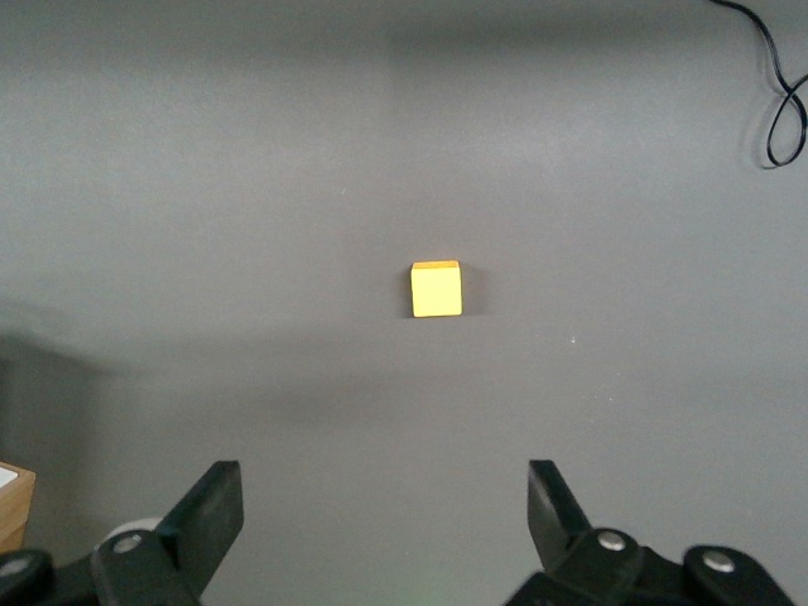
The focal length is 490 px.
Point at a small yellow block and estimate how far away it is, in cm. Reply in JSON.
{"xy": [436, 278], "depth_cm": 50.0}
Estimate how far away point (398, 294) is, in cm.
56.0
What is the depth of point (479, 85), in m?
0.506
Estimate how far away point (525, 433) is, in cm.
59.0
